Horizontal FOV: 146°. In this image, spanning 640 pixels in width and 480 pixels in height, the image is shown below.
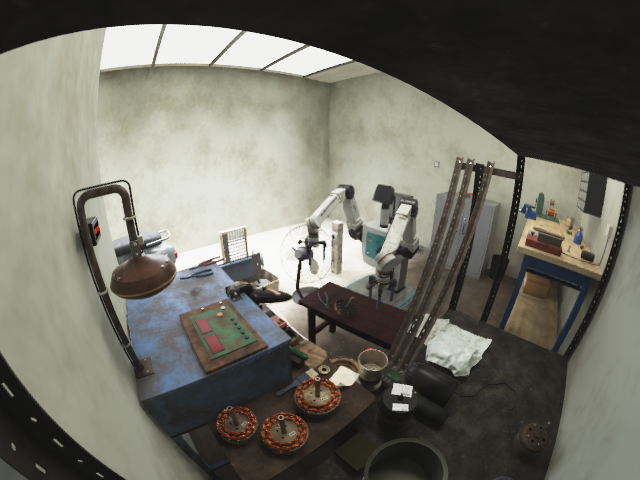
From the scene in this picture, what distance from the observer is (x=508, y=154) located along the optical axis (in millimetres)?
2302

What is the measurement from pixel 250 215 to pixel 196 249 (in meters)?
1.028

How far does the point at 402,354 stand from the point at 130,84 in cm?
395.3

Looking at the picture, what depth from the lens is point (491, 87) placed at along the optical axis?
166 millimetres

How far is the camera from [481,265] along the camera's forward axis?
99.00 inches

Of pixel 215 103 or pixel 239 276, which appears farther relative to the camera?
pixel 215 103

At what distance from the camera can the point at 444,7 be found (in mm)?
70

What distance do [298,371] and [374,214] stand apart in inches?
140.44

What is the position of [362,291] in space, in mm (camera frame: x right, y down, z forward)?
(345, 418, 1989)

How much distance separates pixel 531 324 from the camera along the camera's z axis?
4.563 ft

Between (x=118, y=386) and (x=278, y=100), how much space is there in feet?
13.734

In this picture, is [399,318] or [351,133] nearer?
[399,318]

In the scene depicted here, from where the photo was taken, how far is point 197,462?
0.640 meters

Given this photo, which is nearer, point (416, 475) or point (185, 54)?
point (416, 475)

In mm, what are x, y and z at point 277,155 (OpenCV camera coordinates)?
(-702, -1395, 3949)

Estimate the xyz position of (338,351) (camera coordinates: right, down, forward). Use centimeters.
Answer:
(13.4, 80.5, 168.9)

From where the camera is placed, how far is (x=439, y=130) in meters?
2.928

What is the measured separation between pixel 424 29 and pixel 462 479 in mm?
1111

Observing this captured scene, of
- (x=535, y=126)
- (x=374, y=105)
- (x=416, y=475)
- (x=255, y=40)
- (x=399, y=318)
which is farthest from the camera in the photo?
(x=374, y=105)

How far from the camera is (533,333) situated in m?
1.296

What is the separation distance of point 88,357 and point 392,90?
4194 mm

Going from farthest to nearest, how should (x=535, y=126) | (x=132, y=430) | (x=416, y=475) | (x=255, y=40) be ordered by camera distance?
(x=255, y=40) > (x=416, y=475) > (x=132, y=430) > (x=535, y=126)

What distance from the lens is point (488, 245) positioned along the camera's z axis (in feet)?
8.072
